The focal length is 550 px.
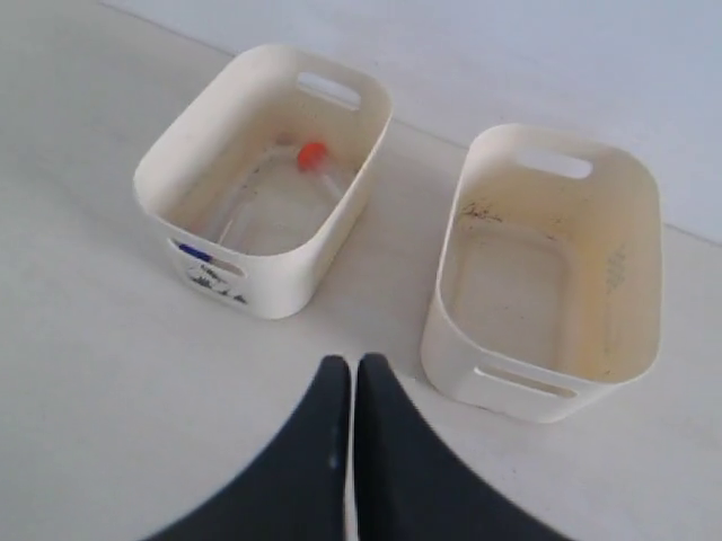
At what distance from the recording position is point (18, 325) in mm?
552

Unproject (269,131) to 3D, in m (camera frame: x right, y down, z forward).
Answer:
(-0.108, -0.136, 0.665)

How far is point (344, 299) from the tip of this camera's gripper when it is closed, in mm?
468

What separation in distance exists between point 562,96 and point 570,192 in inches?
4.10

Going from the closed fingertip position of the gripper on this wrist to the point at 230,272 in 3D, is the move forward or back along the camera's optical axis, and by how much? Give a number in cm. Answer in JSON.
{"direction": "forward", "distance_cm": 41.6}

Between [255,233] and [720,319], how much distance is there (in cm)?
51.2

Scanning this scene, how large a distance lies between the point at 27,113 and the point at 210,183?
29.8 cm

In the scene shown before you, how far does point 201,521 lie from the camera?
6.2cm

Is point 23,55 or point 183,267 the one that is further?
point 23,55

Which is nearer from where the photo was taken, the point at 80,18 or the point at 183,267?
the point at 183,267

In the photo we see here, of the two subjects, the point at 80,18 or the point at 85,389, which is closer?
the point at 85,389

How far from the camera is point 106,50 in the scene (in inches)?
31.03

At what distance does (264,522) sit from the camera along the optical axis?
0.203 feet

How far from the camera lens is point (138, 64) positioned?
2.542ft

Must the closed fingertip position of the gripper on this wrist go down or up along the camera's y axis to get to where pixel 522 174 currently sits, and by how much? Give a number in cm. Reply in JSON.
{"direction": "up", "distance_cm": 10.7}

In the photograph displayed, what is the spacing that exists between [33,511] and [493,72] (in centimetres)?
60.0

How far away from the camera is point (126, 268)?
59.3 cm

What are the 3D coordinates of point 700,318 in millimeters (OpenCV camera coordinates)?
(364, 78, 600)

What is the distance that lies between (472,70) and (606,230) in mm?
225

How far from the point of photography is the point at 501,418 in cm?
52.7

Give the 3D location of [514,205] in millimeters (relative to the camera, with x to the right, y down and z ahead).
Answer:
(176, -45, 630)

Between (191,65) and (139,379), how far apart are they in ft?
1.489

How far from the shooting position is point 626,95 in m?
0.564

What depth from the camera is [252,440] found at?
50.2 centimetres

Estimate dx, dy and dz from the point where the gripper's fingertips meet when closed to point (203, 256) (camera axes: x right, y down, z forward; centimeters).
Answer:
(-14.2, -2.2, 38.8)
